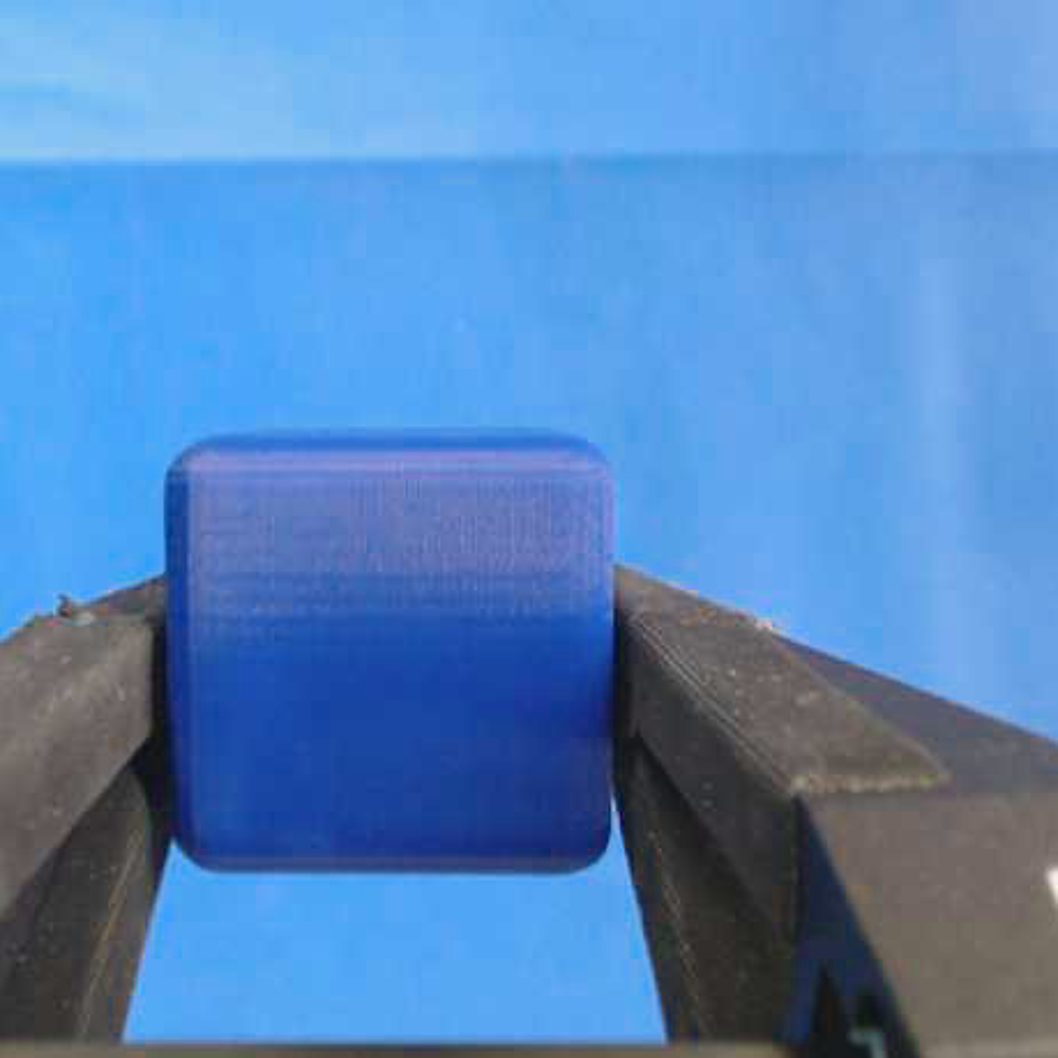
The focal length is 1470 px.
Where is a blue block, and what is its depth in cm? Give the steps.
Position in the image: (390, 600)
Edges: (167, 651), (611, 651)
Apparent size = 611 - 167 = 444 px
True size ≈ 4.1 cm
Distance from the camera = focal length · true size / apparent size = 1470 · 4.1 / 444 = 13.6 cm
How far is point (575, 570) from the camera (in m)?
0.134
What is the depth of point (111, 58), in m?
0.347
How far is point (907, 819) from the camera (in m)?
0.090
